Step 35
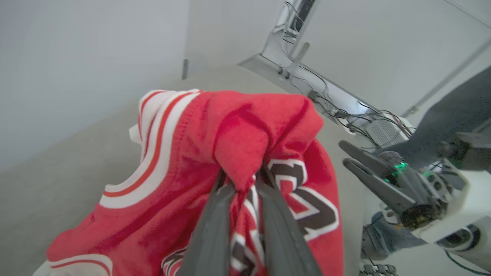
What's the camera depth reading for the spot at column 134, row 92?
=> 42.5 centimetres
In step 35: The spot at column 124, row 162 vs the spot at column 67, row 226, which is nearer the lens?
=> the spot at column 67, row 226
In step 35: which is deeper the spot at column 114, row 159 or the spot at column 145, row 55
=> the spot at column 145, row 55
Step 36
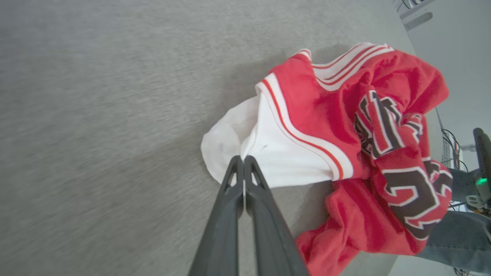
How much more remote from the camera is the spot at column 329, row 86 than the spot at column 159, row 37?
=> 4.5 centimetres
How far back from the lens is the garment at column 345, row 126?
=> 17.7 centimetres
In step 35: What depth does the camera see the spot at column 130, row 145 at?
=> 30.1 centimetres
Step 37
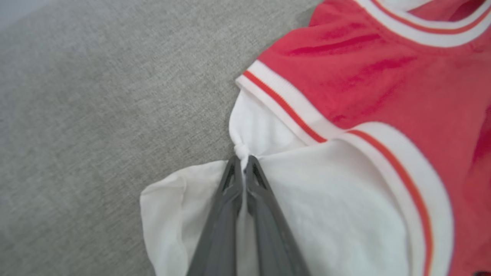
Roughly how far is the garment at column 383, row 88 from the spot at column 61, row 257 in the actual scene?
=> 20.0 centimetres
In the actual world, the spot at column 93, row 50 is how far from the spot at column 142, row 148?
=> 6.8 centimetres
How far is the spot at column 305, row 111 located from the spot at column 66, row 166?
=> 13.5 centimetres
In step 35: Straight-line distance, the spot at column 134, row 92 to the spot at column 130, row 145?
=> 18.0 centimetres
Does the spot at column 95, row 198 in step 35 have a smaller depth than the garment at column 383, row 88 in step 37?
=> no
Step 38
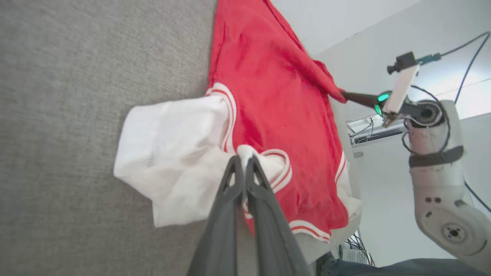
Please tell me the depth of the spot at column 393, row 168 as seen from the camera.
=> 111.6 centimetres
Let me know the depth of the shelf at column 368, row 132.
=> 122.9 centimetres
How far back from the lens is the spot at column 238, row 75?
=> 19.4 centimetres
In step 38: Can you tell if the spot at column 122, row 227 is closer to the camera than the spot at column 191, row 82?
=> yes
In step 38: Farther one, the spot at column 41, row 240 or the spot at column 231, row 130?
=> the spot at column 231, row 130
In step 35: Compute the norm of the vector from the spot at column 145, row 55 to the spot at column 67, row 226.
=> 32.9 centimetres
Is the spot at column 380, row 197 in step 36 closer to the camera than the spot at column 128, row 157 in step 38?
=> no
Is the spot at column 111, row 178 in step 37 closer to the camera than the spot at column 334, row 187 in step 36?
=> yes
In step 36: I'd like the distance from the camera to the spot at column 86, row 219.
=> 12.0 centimetres
